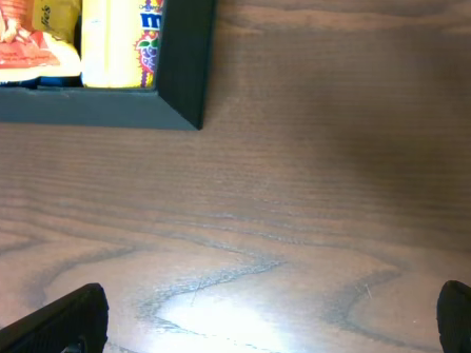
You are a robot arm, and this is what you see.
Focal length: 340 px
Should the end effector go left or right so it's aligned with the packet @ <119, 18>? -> Looks like left.
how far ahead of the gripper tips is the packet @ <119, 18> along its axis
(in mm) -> Around 143 mm forward.
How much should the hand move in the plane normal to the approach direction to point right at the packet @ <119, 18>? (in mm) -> You'd move 85 mm left and 77 mm up.
